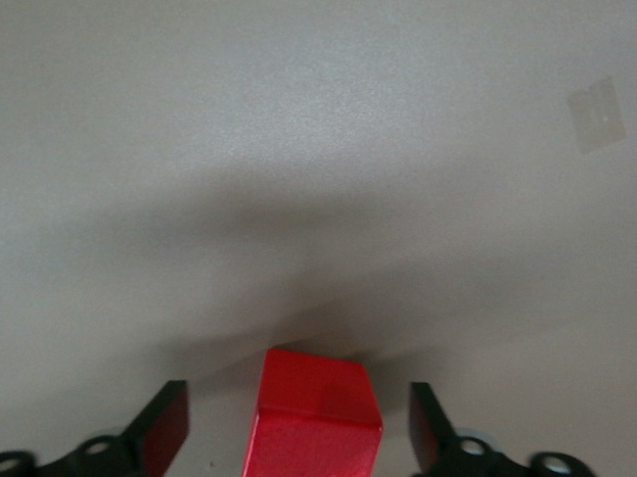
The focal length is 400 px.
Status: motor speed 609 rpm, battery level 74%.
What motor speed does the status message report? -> 609 rpm
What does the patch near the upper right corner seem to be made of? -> It looks like a piece of thin, semi-transparent tape.
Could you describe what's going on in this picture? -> A bright red block sits on a plain, pale grey surface, between two dark gripper fingers at the bottom of the view. Soft shadows spread across the surface beyond the block, and a small, faint tape-like patch shows near the upper right.
The red block @ x=314, y=419 — depth? Roughly is fine. Reply in plain English. -> The red block @ x=314, y=419 appears at a camera distance of 15 cm.
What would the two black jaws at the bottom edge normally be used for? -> They are normally used for gripping and holding objects.
